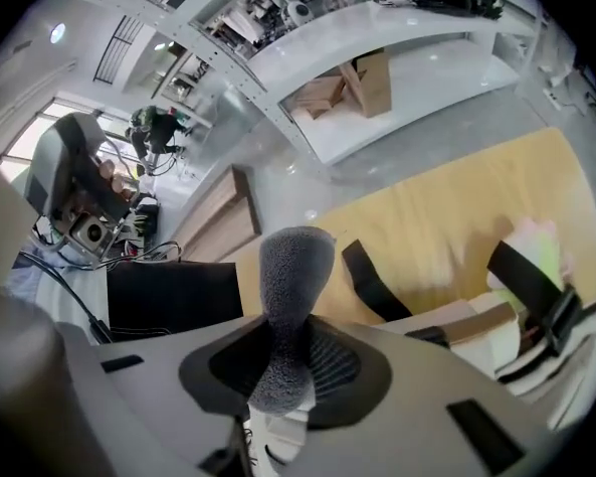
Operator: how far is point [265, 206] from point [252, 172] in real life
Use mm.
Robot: 403 mm
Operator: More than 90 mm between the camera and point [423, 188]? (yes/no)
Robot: yes
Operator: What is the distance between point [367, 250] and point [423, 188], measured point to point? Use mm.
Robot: 92 mm
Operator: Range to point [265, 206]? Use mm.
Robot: 1224 mm
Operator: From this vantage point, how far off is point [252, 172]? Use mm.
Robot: 1324 mm
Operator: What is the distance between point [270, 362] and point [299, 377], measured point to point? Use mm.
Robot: 24 mm
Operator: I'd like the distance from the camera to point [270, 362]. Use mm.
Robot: 93 mm
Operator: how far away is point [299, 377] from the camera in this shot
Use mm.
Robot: 89 mm
